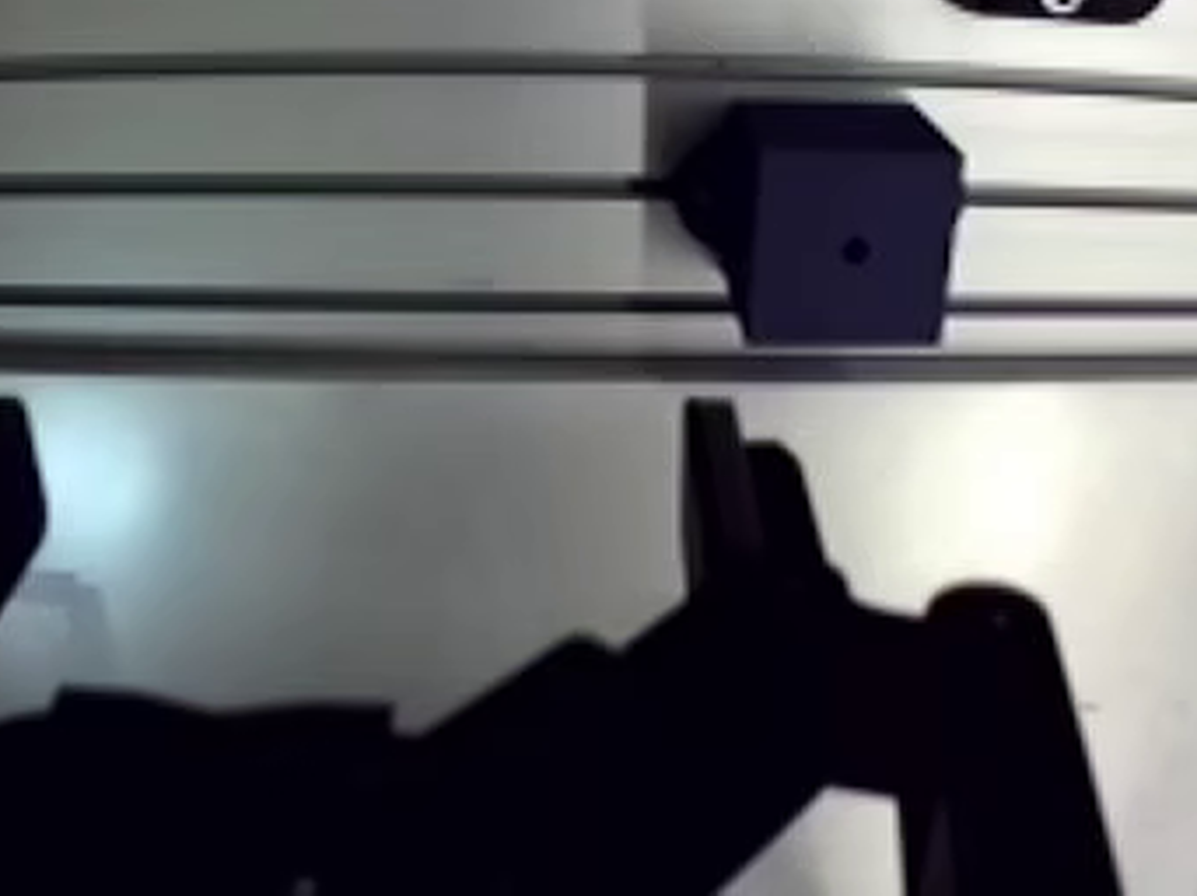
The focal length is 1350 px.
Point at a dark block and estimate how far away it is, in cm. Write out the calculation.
Location: (820, 180)
Opposite edges: (817, 103), (817, 341)
Span in pixels = 341 - 103 = 238 px
Physical span ≈ 8.9 cm
Distance = focal length × physical span / span in pixels = 1350 × 8.9 / 238 = 50.5 cm
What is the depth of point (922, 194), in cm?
46.6
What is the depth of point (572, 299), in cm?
55.6
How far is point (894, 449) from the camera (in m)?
0.574
